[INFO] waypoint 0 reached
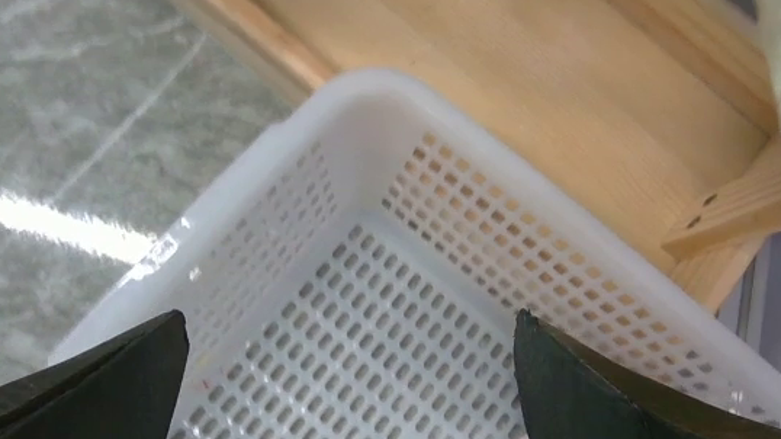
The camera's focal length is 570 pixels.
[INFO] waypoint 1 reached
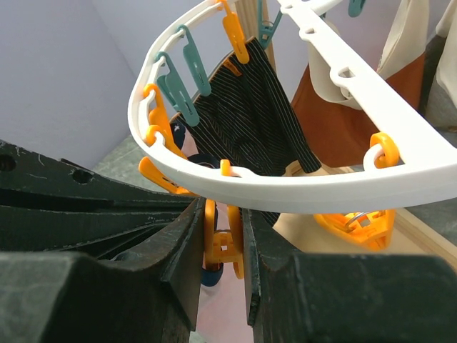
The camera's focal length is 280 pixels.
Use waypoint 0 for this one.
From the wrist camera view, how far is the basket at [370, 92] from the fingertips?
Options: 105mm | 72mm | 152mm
152mm
